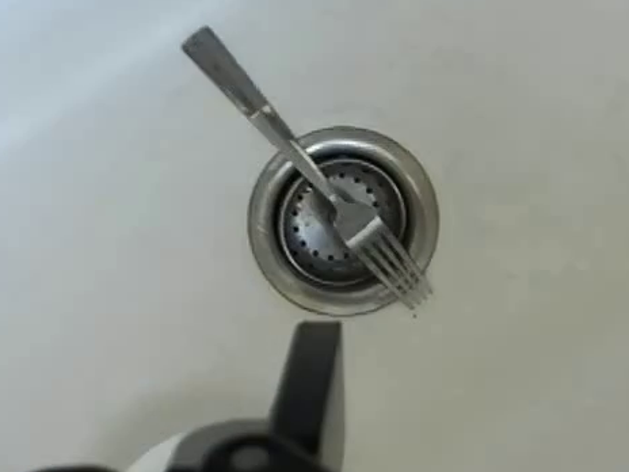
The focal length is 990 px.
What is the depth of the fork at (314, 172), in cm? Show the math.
Physical size: about 20.6 cm
Edge pixels: (196, 30), (422, 301)
Size in the image = sqrt((422 - 196)^2 + (301 - 30)^2) = 353 px
Depth = focal length * physical size / size in the image = 990 * 20.6 / 353 = 57.8 cm
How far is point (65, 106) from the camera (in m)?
0.559
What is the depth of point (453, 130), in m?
0.598
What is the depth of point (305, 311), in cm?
59.7
